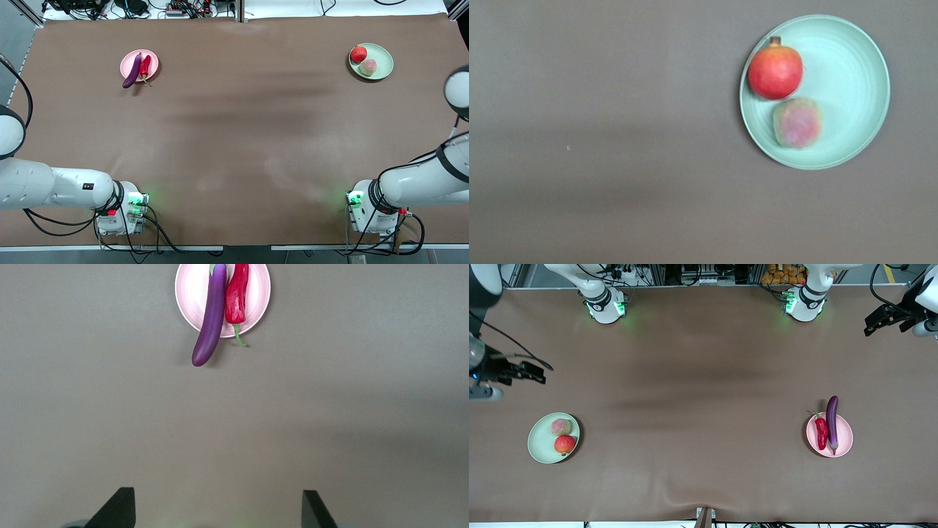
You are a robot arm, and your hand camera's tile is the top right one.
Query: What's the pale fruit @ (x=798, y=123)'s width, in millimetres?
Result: 68 mm
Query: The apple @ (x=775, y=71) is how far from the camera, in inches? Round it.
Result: 21 in
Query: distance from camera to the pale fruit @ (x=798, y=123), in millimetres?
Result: 541 mm
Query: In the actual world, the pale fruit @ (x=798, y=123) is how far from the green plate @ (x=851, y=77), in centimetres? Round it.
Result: 12 cm
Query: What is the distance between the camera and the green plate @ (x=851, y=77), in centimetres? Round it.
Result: 58 cm
